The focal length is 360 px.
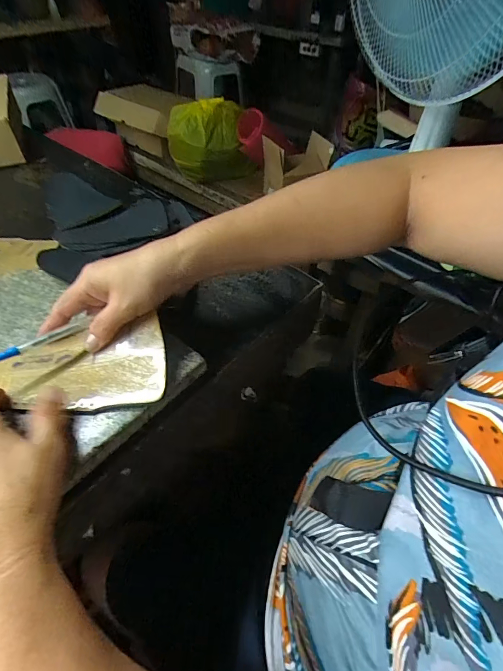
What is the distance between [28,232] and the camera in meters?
0.499

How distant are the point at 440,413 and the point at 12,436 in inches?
11.30

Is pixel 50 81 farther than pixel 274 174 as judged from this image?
Yes

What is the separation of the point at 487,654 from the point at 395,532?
72mm

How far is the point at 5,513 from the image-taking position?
0.197 meters

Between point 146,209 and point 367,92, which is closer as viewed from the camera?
point 146,209

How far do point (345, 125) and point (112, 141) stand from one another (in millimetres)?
1072

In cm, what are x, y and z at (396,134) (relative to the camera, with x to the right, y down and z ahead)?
(34.9, -48.3, 87.3)

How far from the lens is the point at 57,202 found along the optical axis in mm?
555

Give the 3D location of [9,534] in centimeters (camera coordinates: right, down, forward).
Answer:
(-12.8, 10.5, 19.1)

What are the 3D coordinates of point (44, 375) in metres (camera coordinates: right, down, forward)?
(-0.176, 0.034, 0.309)

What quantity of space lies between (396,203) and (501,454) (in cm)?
21.0

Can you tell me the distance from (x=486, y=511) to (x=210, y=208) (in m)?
1.208

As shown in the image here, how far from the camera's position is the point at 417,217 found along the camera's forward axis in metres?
0.306

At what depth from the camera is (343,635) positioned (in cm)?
26.2

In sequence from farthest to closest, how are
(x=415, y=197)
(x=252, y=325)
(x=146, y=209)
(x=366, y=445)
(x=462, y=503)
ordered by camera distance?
1. (x=146, y=209)
2. (x=252, y=325)
3. (x=366, y=445)
4. (x=415, y=197)
5. (x=462, y=503)

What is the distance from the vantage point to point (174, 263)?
0.985 ft

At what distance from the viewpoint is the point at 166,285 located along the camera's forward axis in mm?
307

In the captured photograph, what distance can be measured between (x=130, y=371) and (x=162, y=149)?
1.170 meters

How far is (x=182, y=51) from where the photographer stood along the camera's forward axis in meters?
2.036

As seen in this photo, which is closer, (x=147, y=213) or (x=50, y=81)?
(x=147, y=213)

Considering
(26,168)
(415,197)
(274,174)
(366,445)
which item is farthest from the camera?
(274,174)

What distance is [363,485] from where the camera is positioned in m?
0.299
